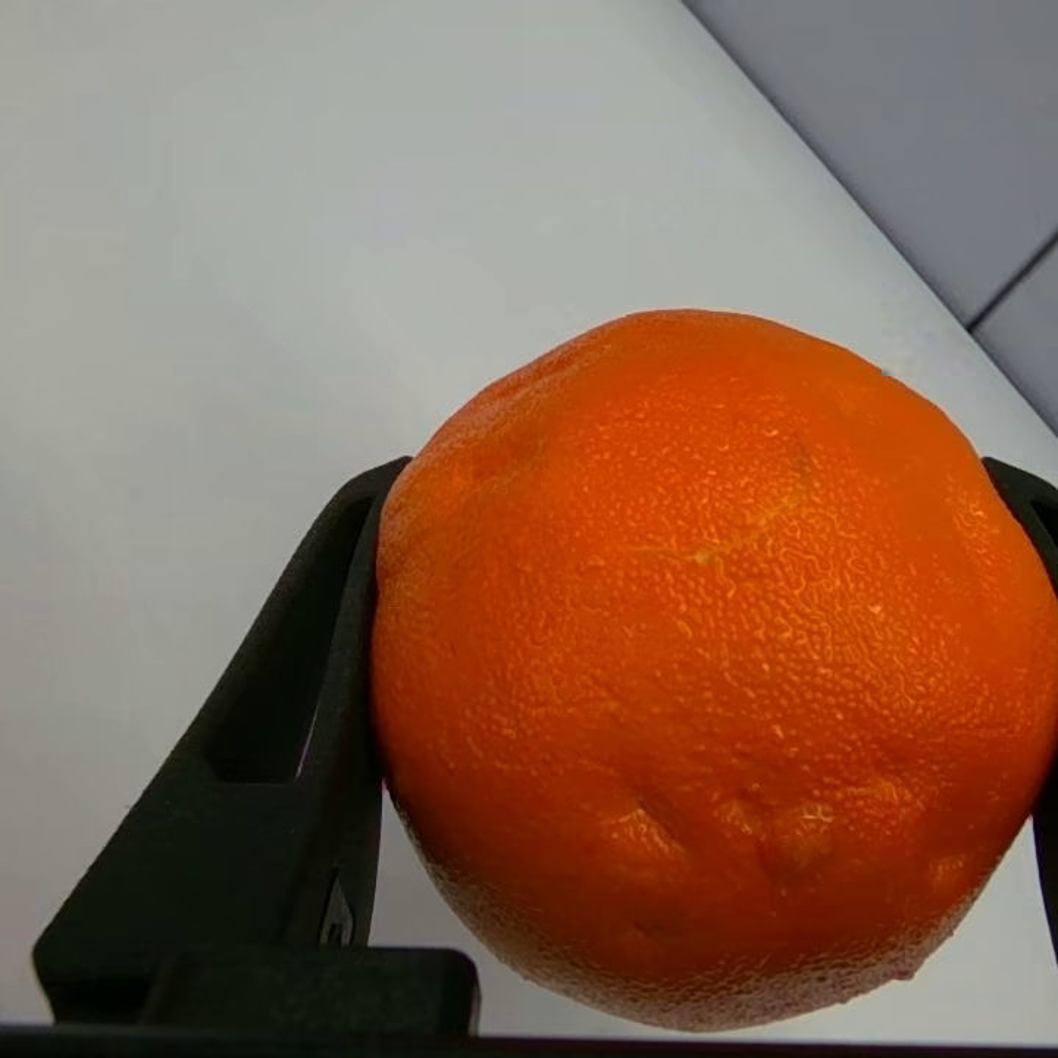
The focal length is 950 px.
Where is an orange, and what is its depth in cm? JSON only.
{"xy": [720, 629], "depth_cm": 7.4}
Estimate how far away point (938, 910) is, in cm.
8.2
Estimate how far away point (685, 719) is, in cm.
7.4
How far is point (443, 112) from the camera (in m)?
0.308
